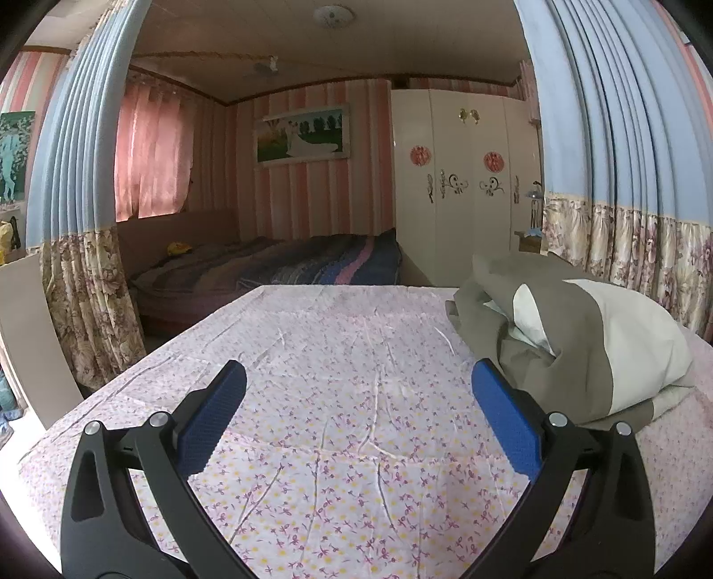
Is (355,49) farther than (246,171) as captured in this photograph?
No

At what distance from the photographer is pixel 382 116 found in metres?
2.897

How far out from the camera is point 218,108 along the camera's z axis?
2875mm

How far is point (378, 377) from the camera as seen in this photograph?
30.0 cm

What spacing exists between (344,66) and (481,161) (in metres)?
1.882

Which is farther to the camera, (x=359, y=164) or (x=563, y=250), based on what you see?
(x=359, y=164)

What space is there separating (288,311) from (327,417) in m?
0.296

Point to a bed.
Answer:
(276, 267)

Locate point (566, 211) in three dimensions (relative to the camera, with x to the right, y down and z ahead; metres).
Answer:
(0.537, -0.191, 0.538)

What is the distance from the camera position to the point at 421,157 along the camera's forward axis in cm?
246.5

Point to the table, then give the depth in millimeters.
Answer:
[339,339], 394 millimeters

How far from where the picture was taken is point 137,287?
1671 millimetres

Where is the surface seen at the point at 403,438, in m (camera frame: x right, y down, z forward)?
(0.039, 0.130, 0.206)

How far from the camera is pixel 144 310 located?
5.574ft

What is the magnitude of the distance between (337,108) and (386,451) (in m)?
3.641

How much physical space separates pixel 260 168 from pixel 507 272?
3.721m

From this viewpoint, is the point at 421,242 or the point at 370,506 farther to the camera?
the point at 421,242

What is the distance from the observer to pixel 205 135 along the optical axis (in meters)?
2.767

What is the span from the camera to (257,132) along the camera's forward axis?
125.09 inches
